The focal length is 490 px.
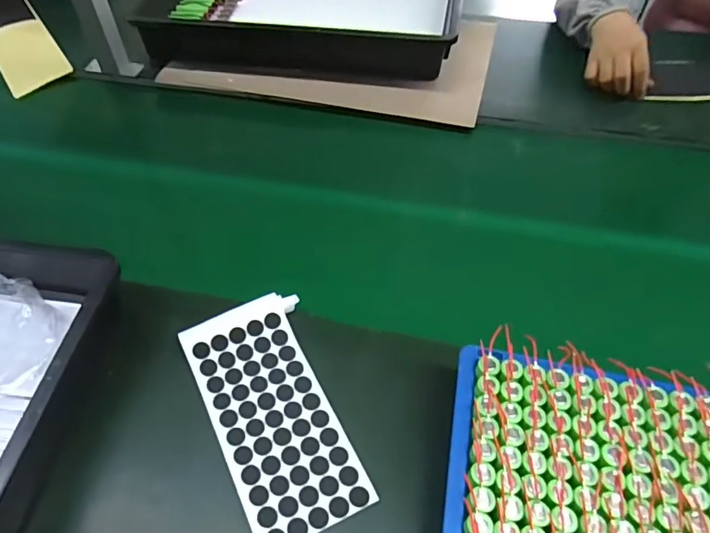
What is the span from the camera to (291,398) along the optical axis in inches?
18.67

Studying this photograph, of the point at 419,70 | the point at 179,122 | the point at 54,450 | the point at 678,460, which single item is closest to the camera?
the point at 678,460

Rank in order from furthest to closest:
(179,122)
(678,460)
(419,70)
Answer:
1. (179,122)
2. (419,70)
3. (678,460)

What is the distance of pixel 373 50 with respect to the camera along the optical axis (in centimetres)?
84.3

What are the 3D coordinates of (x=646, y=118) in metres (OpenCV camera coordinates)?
(0.417, -0.211, 0.762)

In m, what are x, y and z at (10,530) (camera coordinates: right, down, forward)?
(-0.304, 0.233, 0.387)

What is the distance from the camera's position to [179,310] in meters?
0.546

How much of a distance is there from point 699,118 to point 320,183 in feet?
1.983

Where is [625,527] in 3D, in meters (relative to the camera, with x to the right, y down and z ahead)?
(0.187, 0.183, 0.343)

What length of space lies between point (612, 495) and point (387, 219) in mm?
673

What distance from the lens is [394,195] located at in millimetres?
942

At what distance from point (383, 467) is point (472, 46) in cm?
72.6

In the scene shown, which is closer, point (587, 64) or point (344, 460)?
point (344, 460)

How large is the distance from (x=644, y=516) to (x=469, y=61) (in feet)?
2.360

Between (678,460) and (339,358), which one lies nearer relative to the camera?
(678,460)

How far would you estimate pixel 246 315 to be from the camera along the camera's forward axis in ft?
1.664

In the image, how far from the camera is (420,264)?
955mm

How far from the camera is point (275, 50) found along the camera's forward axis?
34.64 inches

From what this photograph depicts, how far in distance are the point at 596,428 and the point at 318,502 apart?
235 mm

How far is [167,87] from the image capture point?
0.863m

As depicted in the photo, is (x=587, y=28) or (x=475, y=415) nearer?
(x=475, y=415)

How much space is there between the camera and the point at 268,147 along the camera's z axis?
95.0 centimetres

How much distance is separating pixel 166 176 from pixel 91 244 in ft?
0.804
